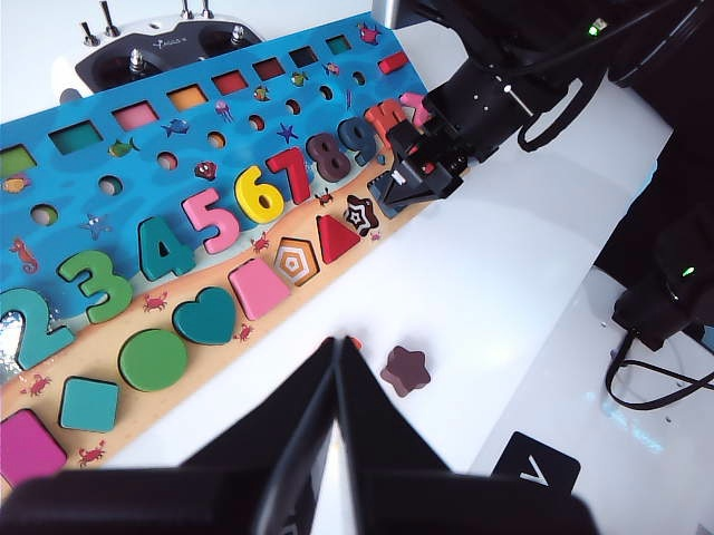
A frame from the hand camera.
Say the depth of the red triangle.
A) 40.3cm
B) 58.9cm
Answer: A) 40.3cm
In the real world, how wide is the star cut-out at (x=405, y=372)?
A) 3.4cm
B) 6.9cm
C) 13.8cm
Answer: A) 3.4cm
Please estimate how far the star cut-out at (x=405, y=372) lies from the red triangle at (x=338, y=239).
A) 11.7cm
B) 25.3cm
Answer: A) 11.7cm
How far does the star cut-out at (x=405, y=372) lie from the point of view of this shot?
A) 94.8cm
B) 59.0cm
C) 36.7cm
D) 152.5cm
Answer: C) 36.7cm
